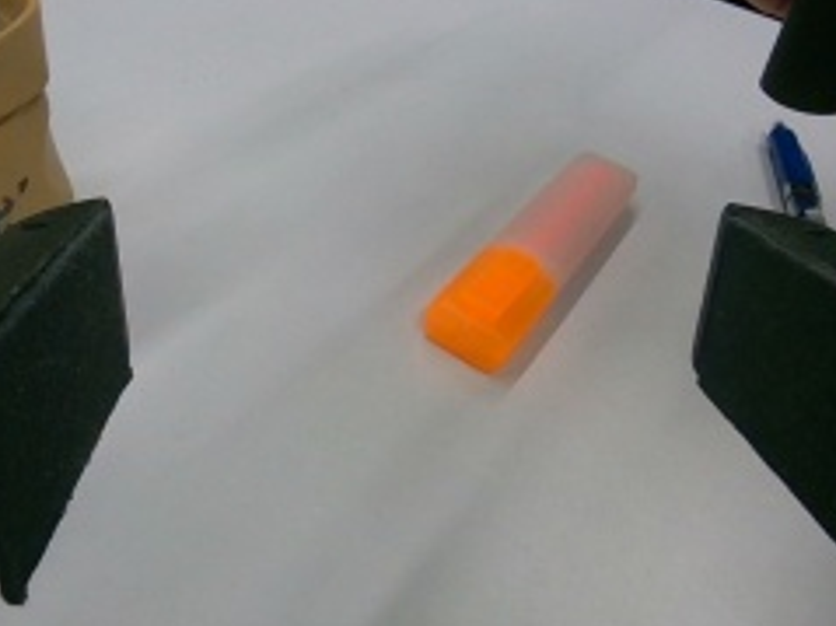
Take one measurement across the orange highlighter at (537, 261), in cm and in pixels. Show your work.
Physical size ≈ 2.5 cm
Opposite edges: (501, 232), (563, 283)
Size in pixels = √((563 − 501)² + (283 − 232)²) = 80 px
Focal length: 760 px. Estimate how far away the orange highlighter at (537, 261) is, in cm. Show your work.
Depth = focal length × physical size / size in pixels = 760 × 2.5 / 80 = 23.8 cm
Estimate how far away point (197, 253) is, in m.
0.233
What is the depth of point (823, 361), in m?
0.082
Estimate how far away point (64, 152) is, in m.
0.261
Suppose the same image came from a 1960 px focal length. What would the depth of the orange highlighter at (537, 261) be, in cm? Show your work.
Depth = focal length × physical size / size in pixels = 1960 × 2.5 / 80 = 61.2 cm
